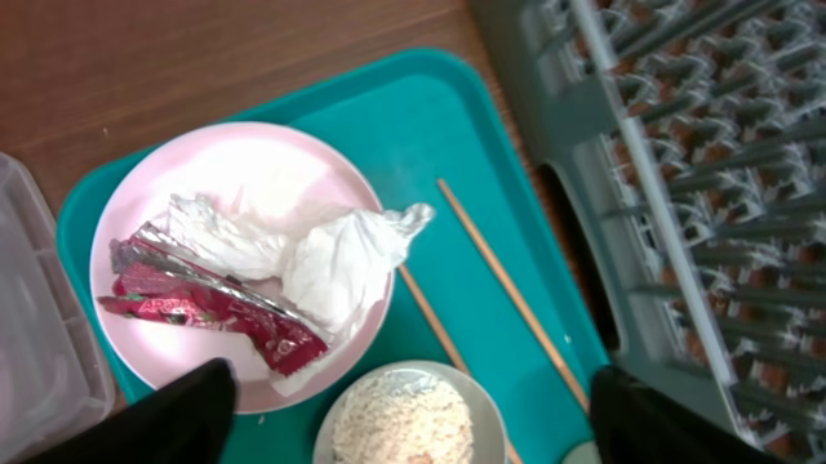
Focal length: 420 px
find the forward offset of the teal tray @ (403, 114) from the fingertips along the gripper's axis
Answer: Around 24.3 cm forward.
